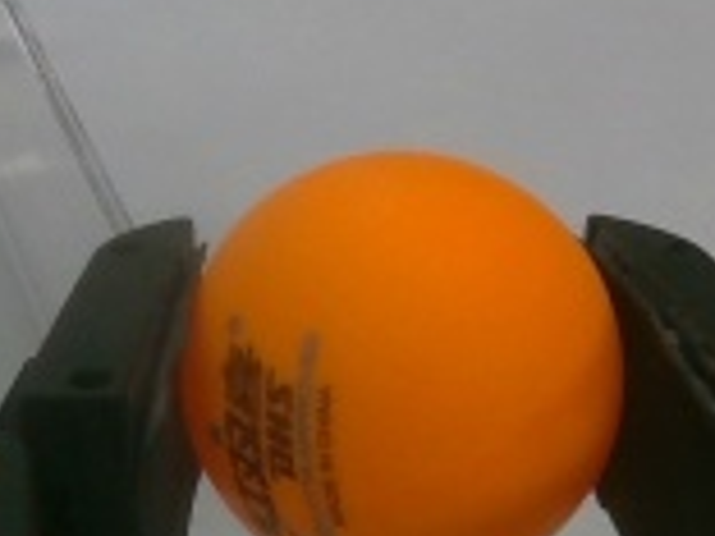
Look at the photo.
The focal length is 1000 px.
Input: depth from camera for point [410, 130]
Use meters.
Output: 0.304 meters
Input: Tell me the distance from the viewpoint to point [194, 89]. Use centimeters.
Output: 29.2 centimeters
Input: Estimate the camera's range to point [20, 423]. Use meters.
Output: 0.072 meters
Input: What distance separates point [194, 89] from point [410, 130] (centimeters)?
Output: 6.6 centimeters
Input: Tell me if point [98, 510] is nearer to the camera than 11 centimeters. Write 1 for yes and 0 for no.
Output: 1
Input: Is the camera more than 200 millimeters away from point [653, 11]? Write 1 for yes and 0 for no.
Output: 1
